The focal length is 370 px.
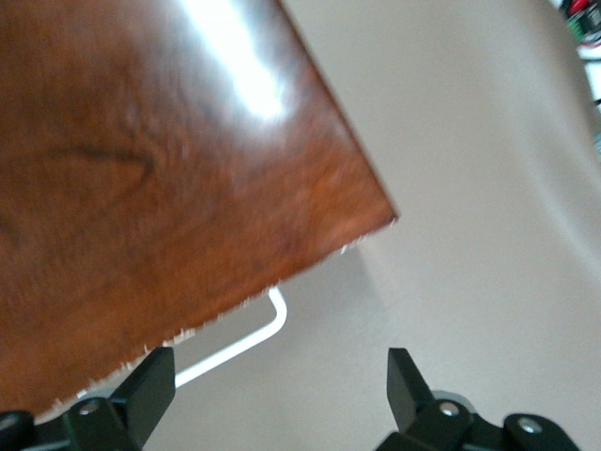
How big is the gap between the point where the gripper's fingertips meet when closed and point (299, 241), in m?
0.075

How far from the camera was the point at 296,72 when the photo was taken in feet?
0.704

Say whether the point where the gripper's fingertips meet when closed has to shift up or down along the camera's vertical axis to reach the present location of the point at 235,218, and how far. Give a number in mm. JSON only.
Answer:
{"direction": "up", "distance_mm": 69}

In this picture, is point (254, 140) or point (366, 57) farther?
point (366, 57)

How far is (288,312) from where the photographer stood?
427mm

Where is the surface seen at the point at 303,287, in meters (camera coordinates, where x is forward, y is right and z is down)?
(0.428, 0.000, 0.068)

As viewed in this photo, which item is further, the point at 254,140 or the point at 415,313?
the point at 415,313

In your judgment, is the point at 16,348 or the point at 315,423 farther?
the point at 315,423

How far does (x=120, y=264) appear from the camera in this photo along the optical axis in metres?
0.211

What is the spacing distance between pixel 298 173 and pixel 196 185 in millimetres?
60

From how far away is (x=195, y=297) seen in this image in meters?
0.213

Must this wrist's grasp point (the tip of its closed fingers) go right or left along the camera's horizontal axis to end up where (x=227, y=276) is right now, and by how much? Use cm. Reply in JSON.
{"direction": "left", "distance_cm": 3.4}

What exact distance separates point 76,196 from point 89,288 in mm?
54

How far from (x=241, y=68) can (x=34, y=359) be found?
20.9 cm

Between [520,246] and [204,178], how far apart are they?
0.392m

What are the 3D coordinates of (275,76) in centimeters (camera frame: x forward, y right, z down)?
(21.4, -1.6, -9.0)

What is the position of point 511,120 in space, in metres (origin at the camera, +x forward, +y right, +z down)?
(0.434, 0.250, -0.131)

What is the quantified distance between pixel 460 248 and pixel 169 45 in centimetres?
36.9

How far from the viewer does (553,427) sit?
9.5 centimetres

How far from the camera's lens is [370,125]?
430mm

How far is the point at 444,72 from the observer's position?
432 millimetres

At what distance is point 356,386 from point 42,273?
34.6 cm

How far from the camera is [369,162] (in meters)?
0.218

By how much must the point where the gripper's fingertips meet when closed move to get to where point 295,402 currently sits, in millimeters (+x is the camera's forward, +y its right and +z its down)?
(262, 1, 141)

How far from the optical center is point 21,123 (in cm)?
21.0
